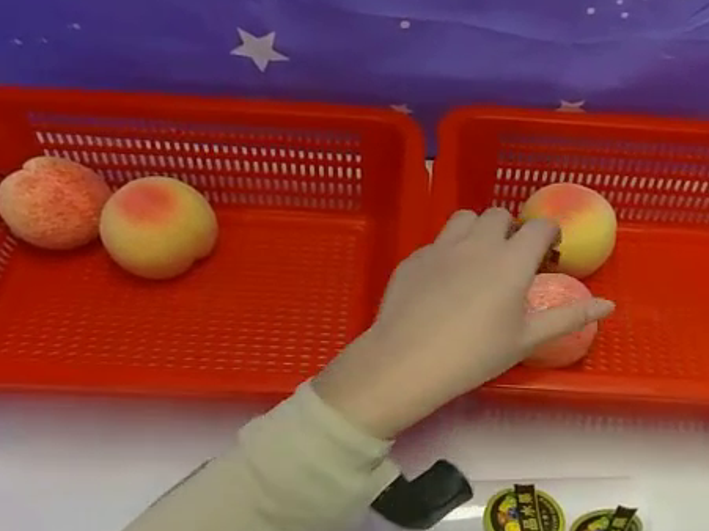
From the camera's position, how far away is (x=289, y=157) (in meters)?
0.603

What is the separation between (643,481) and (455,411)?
14.1 cm

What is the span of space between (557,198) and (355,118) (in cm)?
16.8

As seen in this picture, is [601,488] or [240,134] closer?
[601,488]

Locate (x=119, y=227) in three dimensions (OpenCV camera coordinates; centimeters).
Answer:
(-16.4, -2.9, 54.0)

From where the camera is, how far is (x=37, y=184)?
0.553 m

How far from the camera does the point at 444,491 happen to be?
341 millimetres

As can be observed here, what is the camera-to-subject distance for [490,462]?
0.476 m

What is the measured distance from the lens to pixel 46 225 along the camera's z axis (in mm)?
562

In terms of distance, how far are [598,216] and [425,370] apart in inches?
11.15

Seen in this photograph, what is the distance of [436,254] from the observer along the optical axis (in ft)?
1.167

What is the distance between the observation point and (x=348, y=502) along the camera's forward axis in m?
0.293

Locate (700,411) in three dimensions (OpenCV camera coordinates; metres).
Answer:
(0.257, 0.120, 0.502)

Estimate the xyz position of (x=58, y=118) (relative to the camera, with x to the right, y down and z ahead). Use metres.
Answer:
(-0.219, -0.120, 0.584)

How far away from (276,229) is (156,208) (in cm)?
10.9

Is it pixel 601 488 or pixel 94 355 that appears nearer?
pixel 601 488

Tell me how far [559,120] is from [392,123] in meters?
0.137

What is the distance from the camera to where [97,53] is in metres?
0.611

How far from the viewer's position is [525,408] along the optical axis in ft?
1.654

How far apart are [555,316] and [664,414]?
20.1cm
